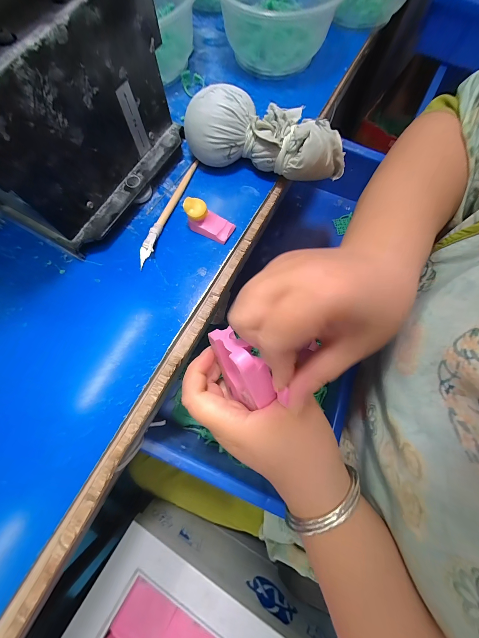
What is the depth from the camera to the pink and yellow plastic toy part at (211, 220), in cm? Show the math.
Edge pixels: (183, 203), (228, 238)
Actual size parallel to the image plane ~ 4.9 cm
Size in pixels = sqrt((228 - 183)**2 + (238 - 203)**2) = 57 px
Focal length ~ 250 px
Distance = focal length * actual size / size in pixels = 250 * 4.9 / 57 = 21.5 cm
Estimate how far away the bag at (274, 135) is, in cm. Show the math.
Edge pixels: (184, 119), (342, 145)
Actual size parallel to the image plane ~ 14.2 cm
Size in pixels = sqrt((342 - 184)**2 + (145 - 119)**2) = 160 px
Distance = focal length * actual size / size in pixels = 250 * 14.2 / 160 = 22.2 cm
